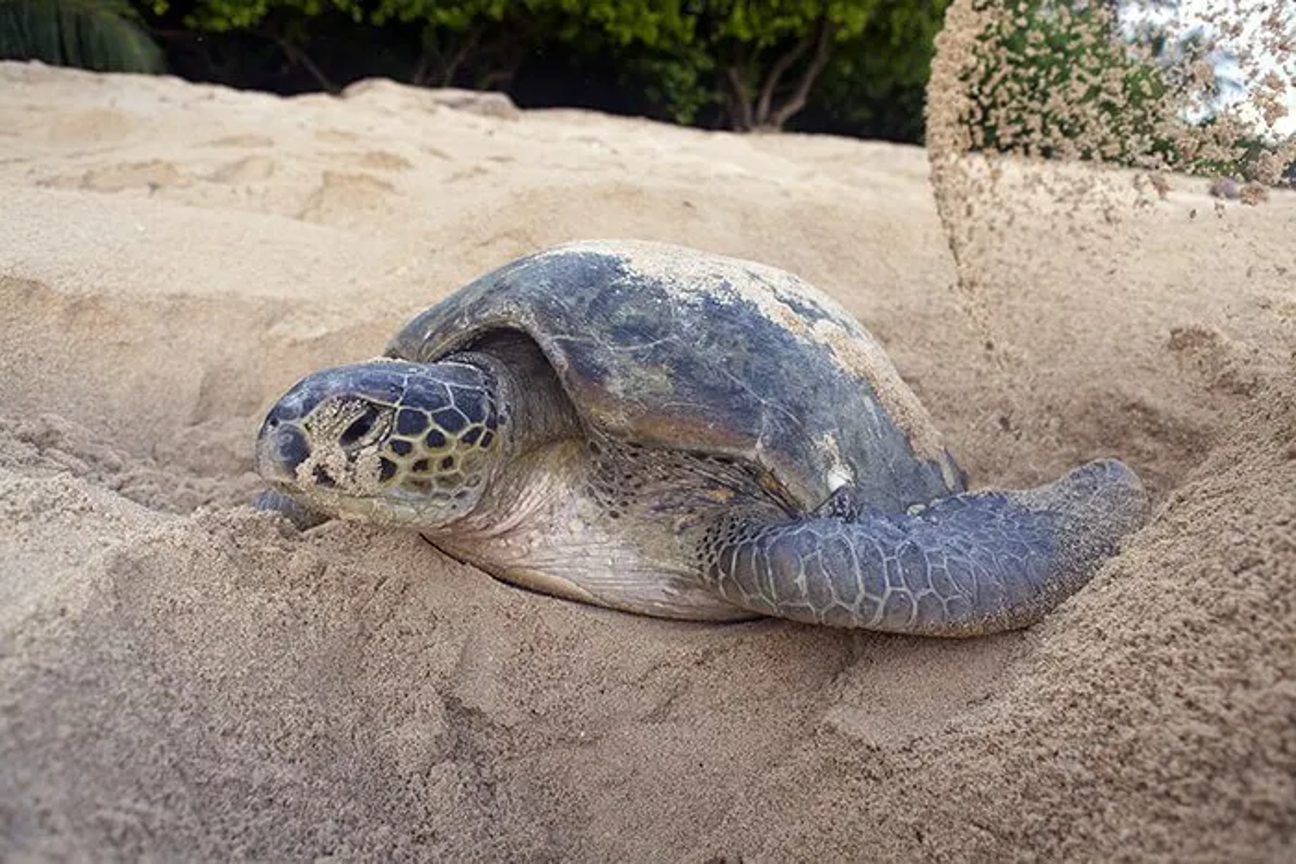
Operator: How far off is the sea turtle from whoever took this picture?
A. 1.20 metres B. 0.78 metres
Robot: A.
